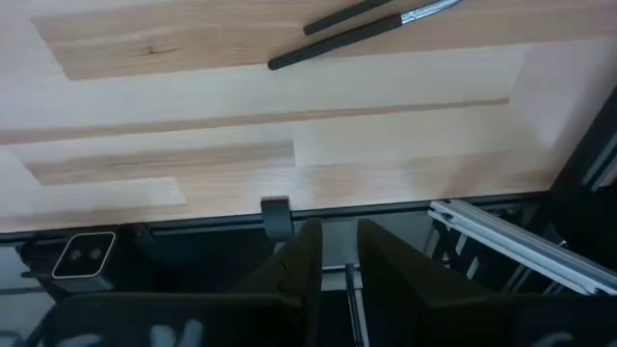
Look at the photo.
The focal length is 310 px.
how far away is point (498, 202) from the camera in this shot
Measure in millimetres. Roughly 289 mm
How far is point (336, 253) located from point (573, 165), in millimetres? Roughly 222 mm
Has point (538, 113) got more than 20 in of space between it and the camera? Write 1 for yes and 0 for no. 0
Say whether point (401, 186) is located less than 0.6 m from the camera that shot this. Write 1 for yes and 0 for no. 1
